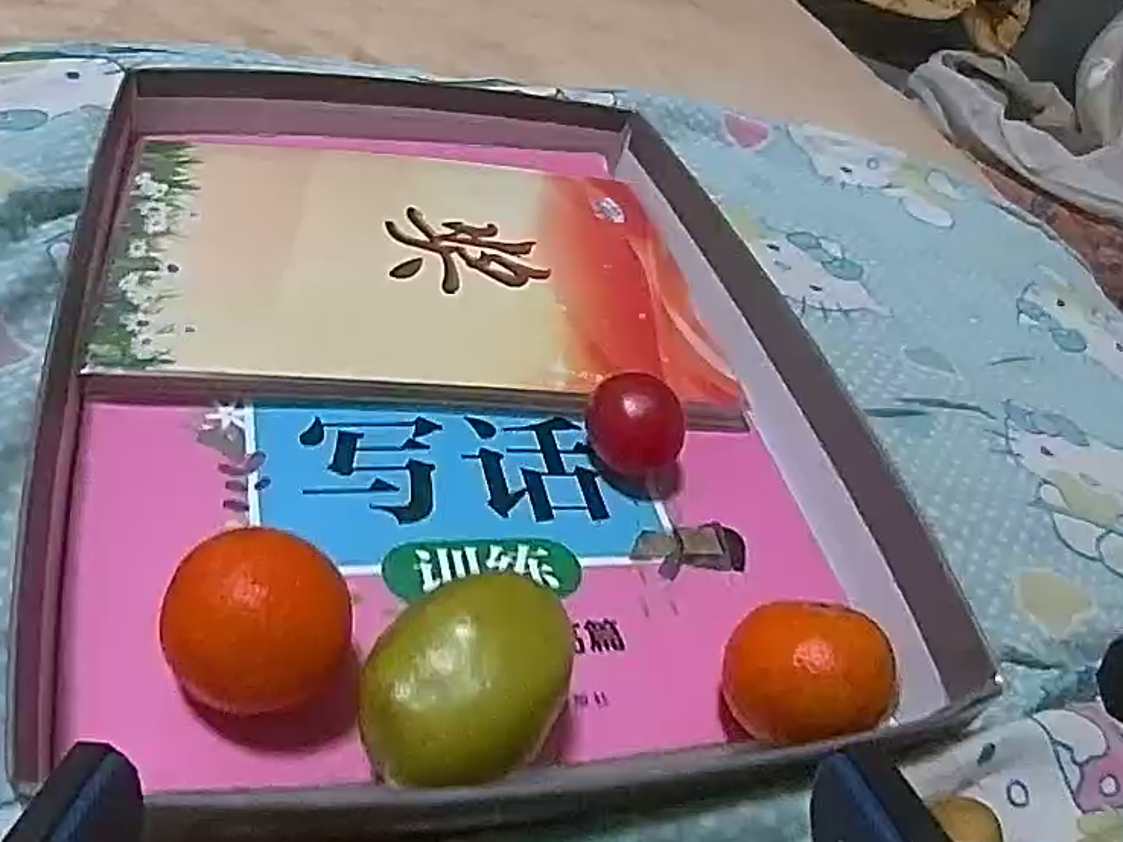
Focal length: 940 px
Which of the big green fruit at (464, 681) or the red tomato at (635, 422) leaves more empty space between itself and the top of the image?
=> the big green fruit
Would a person facing the camera need to reach to their left to get the shallow grey tray at (373, 90)?
=> no
Pushing it away from the image centre, which direction does the shallow grey tray at (373, 90) go: left or right?
=> left
Which side of the big green fruit at (464, 681) would I tap, left or right as seen in the image, to move it closer to the red tomato at (635, 422)?
=> left
